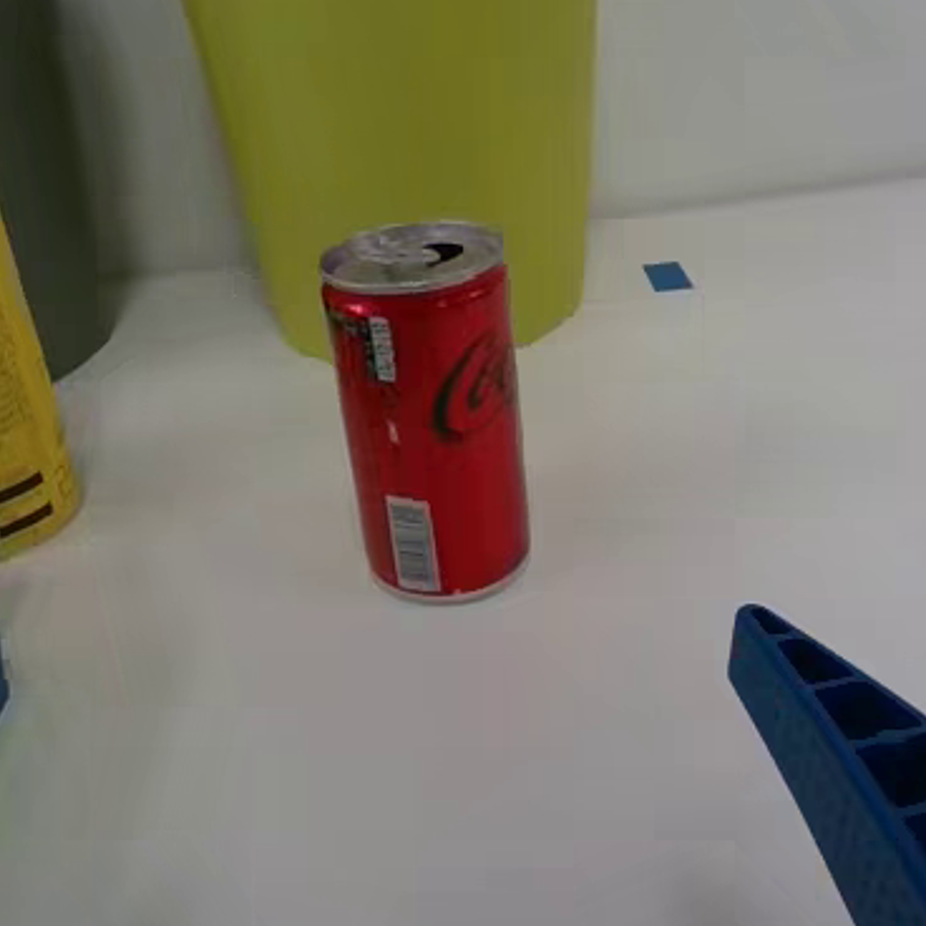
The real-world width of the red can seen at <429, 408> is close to 4.9 cm.
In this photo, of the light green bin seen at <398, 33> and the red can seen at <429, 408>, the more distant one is the light green bin.
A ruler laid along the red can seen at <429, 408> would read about 11.0 cm.
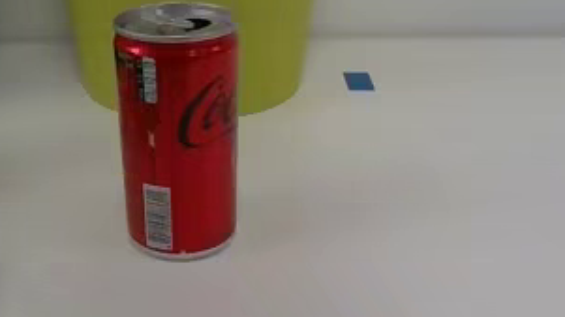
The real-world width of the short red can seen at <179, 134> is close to 4.9 cm.
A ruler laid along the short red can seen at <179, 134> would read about 11.1 cm.
